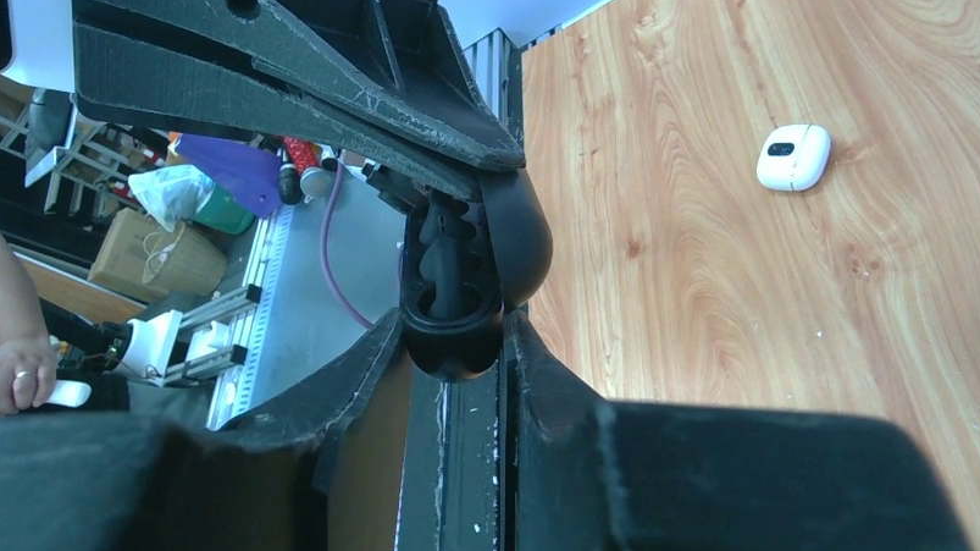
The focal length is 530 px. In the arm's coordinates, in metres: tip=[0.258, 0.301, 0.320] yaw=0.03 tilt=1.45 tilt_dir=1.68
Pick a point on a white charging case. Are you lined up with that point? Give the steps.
White charging case: pixel (797, 145)
Spot straight below the gripper: (727, 471)
Error right in the picture ≈ 0.113 m
Error up in the picture ≈ 0.216 m
Picture right, in the arm's axes = (cos(yaw), sin(yaw)) = (cos(0.03), sin(0.03)) = (1.000, 0.030)
Picture up, in the arm's axes = (-sin(yaw), cos(yaw)) = (-0.030, 1.000)
Move = error right × picture right + error up × picture up = 0.113 × (1.000, 0.030) + 0.216 × (-0.030, 1.000) = (0.107, 0.219) m
Target = tip + move = (0.258, 0.301) + (0.107, 0.219) = (0.365, 0.520) m
Distance to move = √(0.107² + 0.219²) = 0.244 m
Lined up (within 0.02 m)? 0.244 ≥ 0.02, so no
